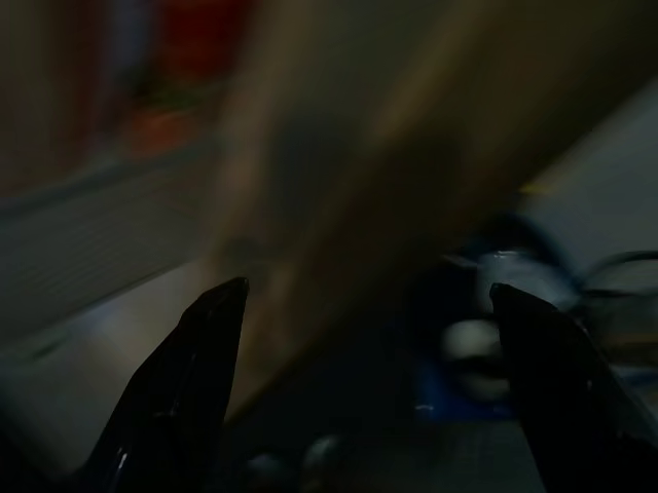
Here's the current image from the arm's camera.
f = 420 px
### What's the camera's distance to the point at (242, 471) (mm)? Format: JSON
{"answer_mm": 761}

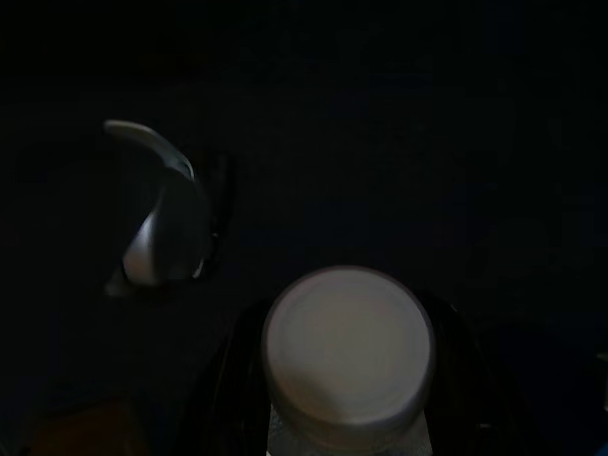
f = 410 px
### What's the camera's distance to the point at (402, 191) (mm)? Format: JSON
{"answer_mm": 629}

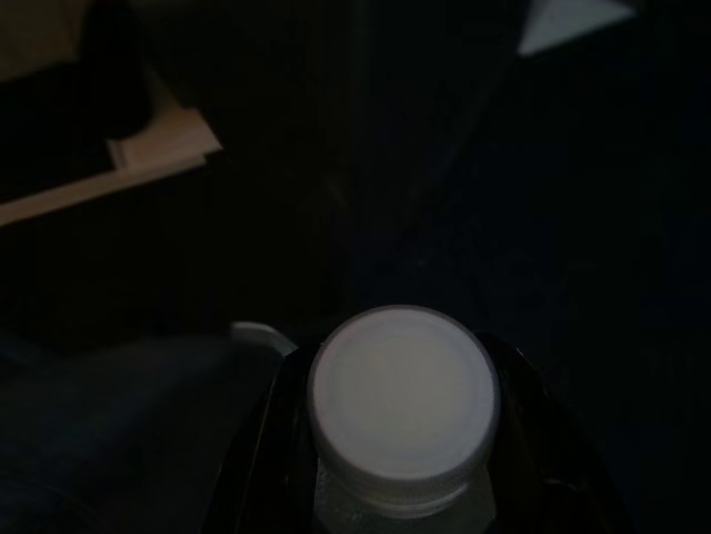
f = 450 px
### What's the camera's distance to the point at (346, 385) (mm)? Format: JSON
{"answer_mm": 75}

